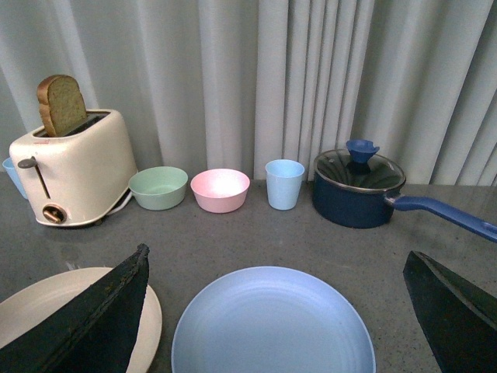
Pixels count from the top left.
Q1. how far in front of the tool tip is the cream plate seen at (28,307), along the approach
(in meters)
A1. Approx. 0.186 meters.

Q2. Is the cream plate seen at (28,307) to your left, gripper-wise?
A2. Yes.

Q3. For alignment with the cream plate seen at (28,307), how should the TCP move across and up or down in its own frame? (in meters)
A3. Left 0.290 meters, down 0.255 meters.

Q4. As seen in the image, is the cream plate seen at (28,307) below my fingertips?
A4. Yes.

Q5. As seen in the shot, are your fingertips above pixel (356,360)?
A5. Yes.

